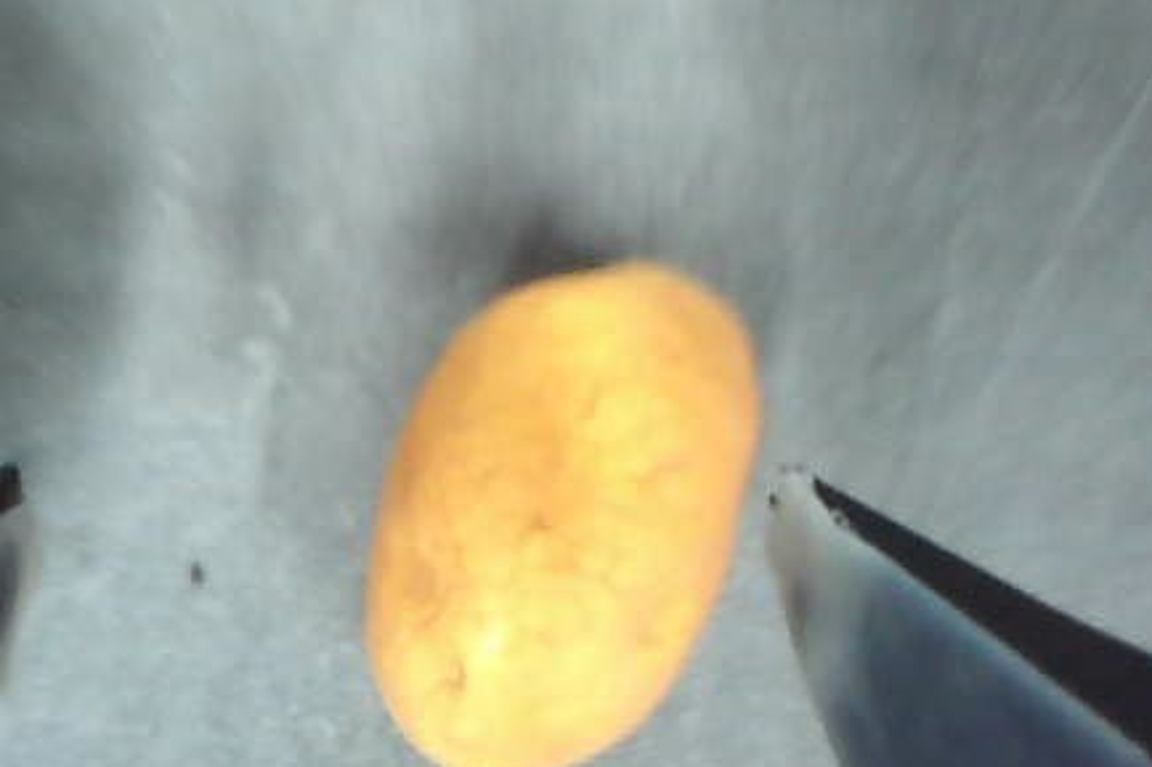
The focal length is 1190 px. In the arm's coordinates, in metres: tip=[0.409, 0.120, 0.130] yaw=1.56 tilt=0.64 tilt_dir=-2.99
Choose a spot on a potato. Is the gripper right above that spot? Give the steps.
Potato: pixel (566, 513)
Spot straight below the gripper: (441, 523)
Gap right in the image ≈ 0.019 m
Gap up in the image ≈ 0.001 m
Image right, in the arm's axes = (cos(yaw), sin(yaw)) = (cos(1.56), sin(1.56)) = (0.011, 1.000)
Image up, in the arm's axes = (-sin(yaw), cos(yaw)) = (-1.000, 0.011)
Move = gap right · image right + gap up · image up = 0.019 · (0.011, 1.000) + 0.001 · (-1.000, 0.011) = (-0.001, 0.019) m
New position = tip + move = (0.409, 0.120) + (-0.001, 0.019) = (0.408, 0.139) m
Distance to move = √((-0.001)² + 0.019²) = 0.019 m
Lined up (within 0.02 m)? 0.019 < 0.02, so yes
